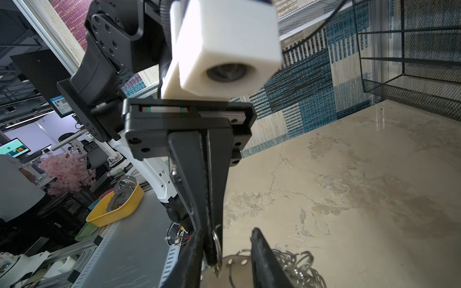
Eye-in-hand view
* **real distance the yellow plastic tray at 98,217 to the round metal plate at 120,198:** 10 cm
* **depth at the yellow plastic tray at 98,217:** 72 cm
